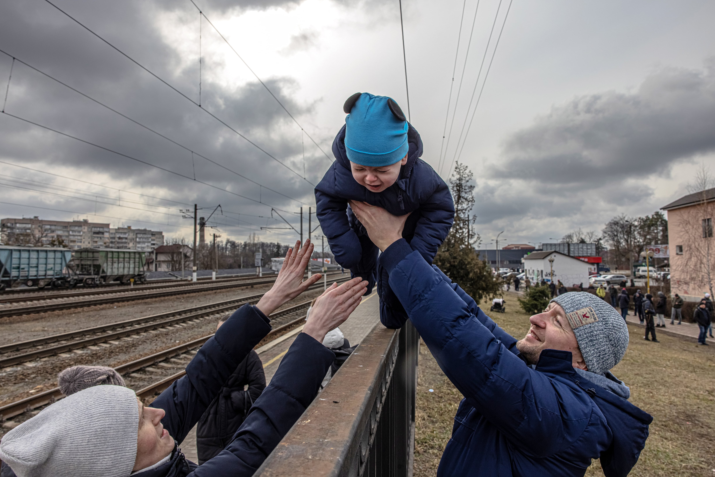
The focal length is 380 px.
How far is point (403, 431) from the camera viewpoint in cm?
269

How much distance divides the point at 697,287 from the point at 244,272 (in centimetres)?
4655

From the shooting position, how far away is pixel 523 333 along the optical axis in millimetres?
13784

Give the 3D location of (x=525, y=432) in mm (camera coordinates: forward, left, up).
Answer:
(1214, -534, -617)

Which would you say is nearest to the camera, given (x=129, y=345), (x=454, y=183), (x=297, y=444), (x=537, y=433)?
(x=297, y=444)

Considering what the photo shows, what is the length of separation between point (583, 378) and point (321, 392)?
98 centimetres

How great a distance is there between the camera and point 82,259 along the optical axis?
27803mm

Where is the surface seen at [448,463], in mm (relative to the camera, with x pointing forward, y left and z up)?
(1507, -361, -887)

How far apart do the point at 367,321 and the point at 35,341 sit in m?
10.2

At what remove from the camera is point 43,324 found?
13.8 m

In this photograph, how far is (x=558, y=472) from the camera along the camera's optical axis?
1272 millimetres

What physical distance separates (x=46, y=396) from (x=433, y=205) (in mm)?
8380

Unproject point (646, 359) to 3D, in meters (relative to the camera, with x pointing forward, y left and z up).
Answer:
(11.86, -8.99, -3.76)

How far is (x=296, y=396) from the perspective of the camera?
1.41m

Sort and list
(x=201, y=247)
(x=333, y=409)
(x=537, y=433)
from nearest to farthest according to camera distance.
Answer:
(x=333, y=409) < (x=537, y=433) < (x=201, y=247)

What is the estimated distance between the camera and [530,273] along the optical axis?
5291 centimetres

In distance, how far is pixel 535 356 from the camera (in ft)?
5.42

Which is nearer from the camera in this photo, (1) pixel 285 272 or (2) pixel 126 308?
(1) pixel 285 272

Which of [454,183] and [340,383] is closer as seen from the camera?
[340,383]

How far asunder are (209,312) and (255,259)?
107ft

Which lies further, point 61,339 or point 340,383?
point 61,339

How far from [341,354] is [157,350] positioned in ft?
31.1

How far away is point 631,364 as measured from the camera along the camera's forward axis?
10.9m
